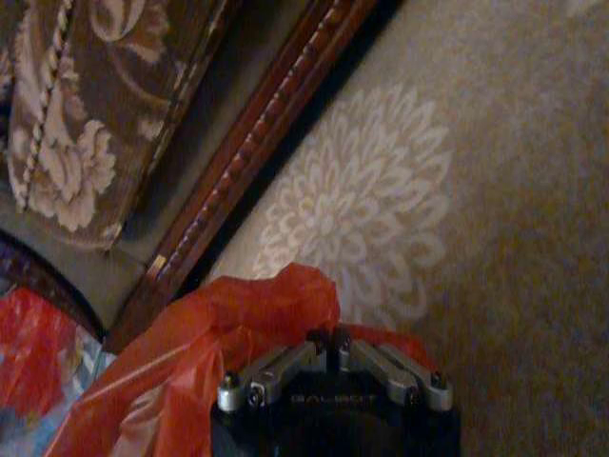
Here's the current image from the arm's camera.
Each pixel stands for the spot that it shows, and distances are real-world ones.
how far apart pixel (21, 201) and pixel (503, 359)
Reply in plain English. 735mm
How far into the scene is pixel (472, 90), counting from the camera? Reply in plain English. The depth is 420mm.
is pixel (503, 359) nearer to camera compared to pixel (189, 113) Yes.
pixel (574, 94) further than 200mm from cam Yes.
